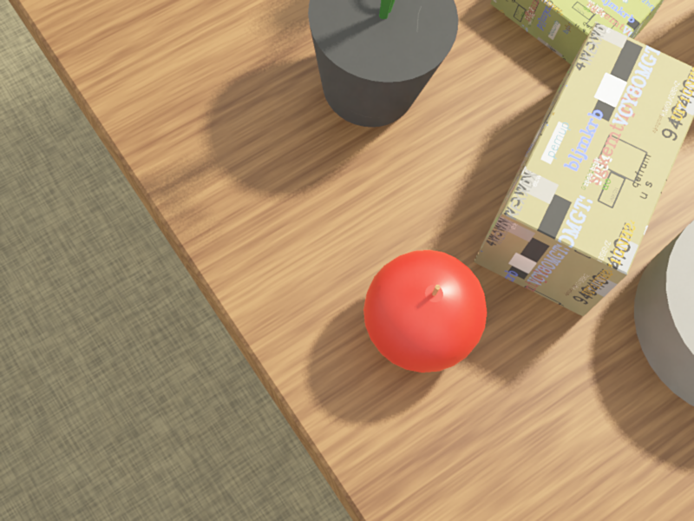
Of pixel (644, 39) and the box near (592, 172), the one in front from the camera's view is the box near (592, 172).
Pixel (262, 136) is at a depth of 0.589 metres.
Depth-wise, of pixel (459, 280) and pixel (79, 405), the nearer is pixel (459, 280).
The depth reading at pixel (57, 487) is 1.134 metres.
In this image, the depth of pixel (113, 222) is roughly 1.250 metres.
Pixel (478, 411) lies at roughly 0.542 metres from the camera.
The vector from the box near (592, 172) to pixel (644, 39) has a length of 0.165 metres.
